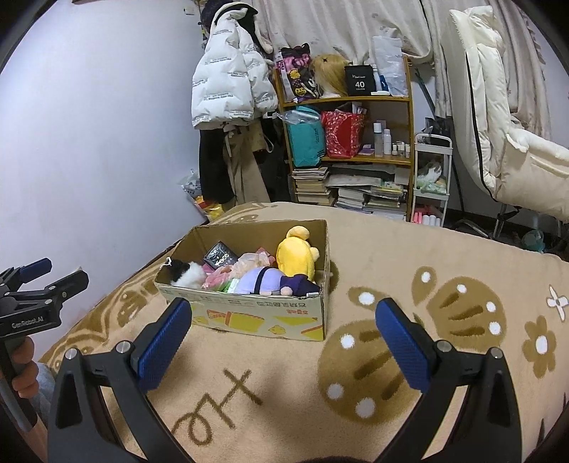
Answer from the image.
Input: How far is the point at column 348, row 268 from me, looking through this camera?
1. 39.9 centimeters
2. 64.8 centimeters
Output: 1
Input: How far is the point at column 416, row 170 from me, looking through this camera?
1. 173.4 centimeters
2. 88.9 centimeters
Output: 2
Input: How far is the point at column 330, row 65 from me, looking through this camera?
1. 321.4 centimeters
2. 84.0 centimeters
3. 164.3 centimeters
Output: 2
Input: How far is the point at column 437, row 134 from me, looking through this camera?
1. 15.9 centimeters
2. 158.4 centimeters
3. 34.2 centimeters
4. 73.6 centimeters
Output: 4
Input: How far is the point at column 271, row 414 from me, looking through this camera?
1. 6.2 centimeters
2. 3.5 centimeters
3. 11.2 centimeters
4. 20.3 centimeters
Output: 4
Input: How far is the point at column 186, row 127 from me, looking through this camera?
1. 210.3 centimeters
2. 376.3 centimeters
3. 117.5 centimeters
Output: 3
